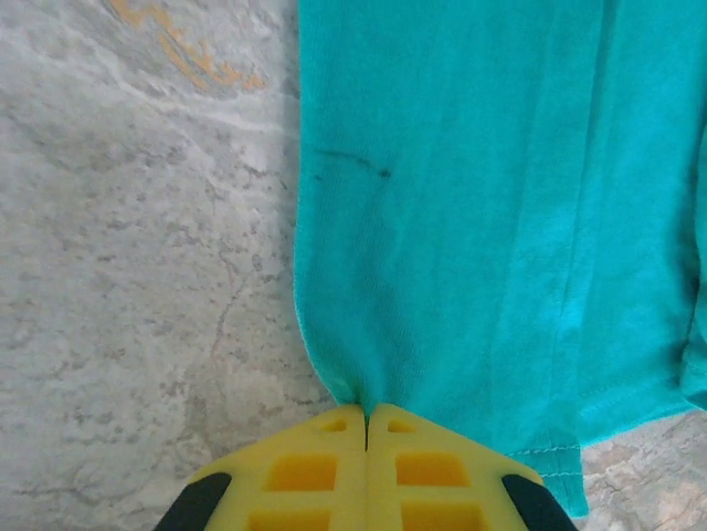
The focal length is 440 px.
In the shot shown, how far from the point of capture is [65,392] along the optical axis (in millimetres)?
75

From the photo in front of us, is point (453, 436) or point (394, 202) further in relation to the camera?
point (394, 202)

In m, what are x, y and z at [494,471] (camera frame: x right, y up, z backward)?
(0.020, -0.030, -0.063)

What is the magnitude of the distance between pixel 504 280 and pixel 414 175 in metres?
0.037

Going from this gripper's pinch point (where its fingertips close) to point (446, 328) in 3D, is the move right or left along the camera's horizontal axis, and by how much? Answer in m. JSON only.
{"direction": "right", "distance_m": 0.020}

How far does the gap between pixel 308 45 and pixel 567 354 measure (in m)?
0.105

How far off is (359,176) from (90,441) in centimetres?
7.1

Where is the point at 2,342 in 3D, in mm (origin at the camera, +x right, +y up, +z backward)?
(-58, -12, -69)

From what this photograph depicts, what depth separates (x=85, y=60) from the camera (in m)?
0.068

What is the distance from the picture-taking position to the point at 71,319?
7.3cm

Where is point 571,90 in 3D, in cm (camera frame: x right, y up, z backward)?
(5.4, 4.4, -10.8)

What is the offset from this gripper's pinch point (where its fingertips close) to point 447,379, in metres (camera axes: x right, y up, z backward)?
(0.021, 0.007, -0.014)

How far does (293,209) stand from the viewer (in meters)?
0.086

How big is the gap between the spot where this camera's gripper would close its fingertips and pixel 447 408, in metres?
0.026

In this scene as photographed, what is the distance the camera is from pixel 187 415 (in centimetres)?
8.5

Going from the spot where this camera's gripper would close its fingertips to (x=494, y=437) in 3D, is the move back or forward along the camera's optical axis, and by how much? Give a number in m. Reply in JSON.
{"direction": "forward", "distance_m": 0.024}

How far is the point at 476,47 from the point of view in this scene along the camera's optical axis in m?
0.095

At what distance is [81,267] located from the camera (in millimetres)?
72

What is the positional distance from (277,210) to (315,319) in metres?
0.023

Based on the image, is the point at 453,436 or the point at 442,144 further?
the point at 442,144

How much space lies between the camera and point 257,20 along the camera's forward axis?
0.077 metres

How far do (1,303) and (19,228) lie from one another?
1.2cm

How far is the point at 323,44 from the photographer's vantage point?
0.082 m
